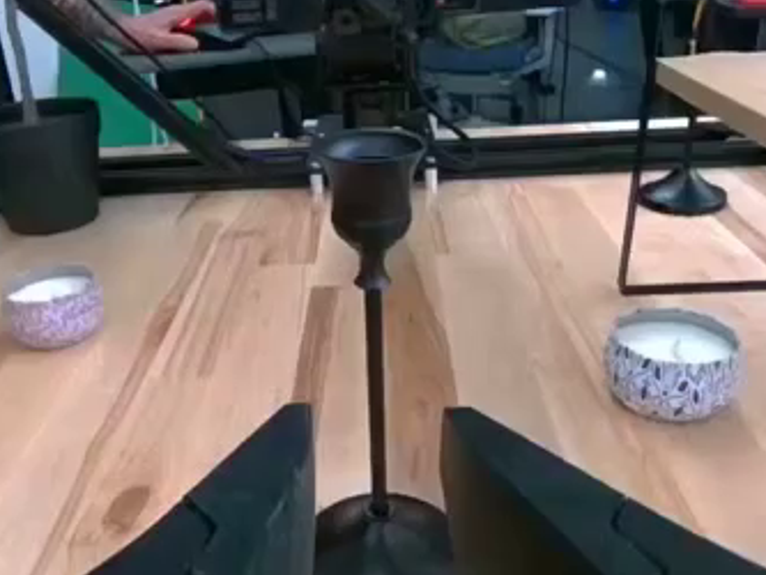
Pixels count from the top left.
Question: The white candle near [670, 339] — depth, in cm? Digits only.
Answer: 37.3

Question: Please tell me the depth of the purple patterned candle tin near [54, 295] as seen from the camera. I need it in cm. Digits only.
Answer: 46.8

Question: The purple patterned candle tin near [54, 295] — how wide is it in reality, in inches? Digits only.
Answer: 2.2

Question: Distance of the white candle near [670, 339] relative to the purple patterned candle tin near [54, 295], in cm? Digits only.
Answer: 35.6

